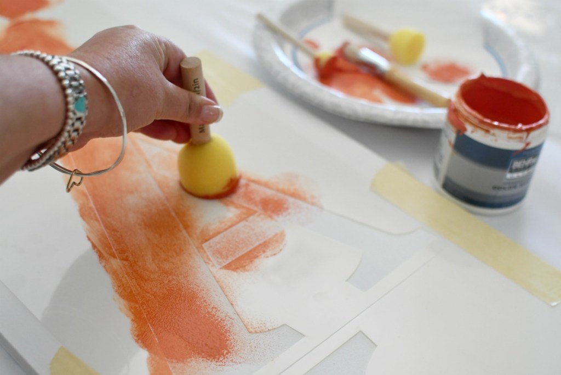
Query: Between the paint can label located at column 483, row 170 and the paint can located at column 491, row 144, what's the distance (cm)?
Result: 2.1 centimetres.
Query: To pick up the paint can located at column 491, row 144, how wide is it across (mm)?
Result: 87 millimetres.
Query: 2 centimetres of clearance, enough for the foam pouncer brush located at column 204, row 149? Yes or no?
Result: No.
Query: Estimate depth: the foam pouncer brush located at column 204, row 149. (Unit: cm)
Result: 49.7 centimetres.
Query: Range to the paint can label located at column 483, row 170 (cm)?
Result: 48.4 centimetres.
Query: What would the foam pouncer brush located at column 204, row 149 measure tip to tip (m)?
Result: 0.092 metres.
